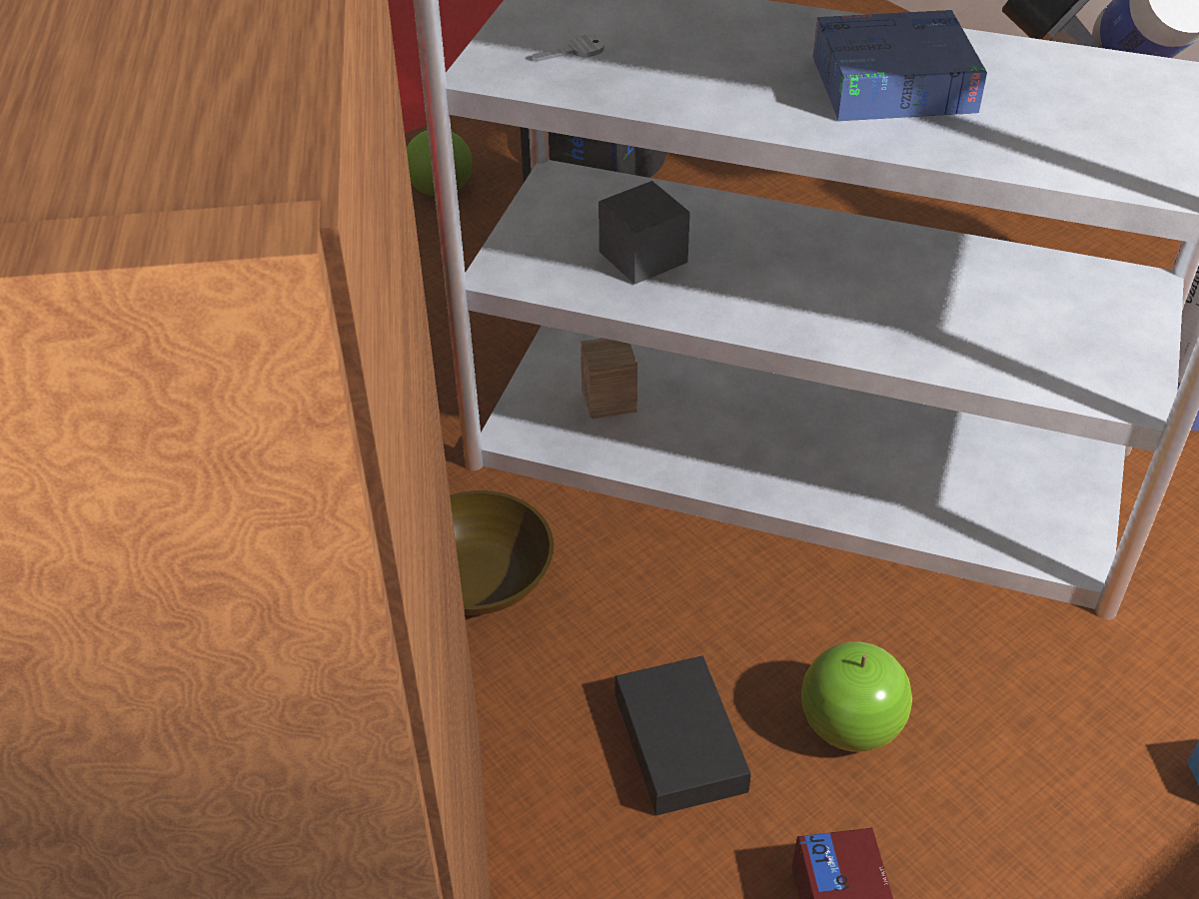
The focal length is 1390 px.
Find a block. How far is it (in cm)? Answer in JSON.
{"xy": [643, 232], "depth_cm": 90.9}
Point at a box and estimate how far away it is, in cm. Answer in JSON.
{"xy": [898, 65], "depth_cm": 78.8}
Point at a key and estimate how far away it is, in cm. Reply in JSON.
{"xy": [575, 48], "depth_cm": 85.4}
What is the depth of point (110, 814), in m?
0.374
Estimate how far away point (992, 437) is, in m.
1.045
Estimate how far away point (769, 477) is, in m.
1.017
